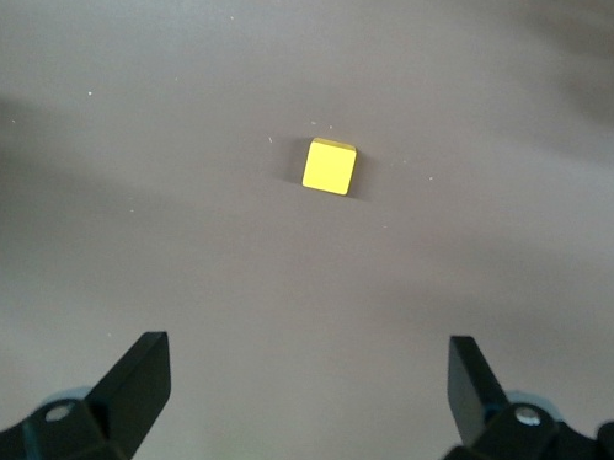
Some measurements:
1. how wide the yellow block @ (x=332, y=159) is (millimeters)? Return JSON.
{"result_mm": 50}
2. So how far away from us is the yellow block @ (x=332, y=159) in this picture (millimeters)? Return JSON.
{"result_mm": 510}
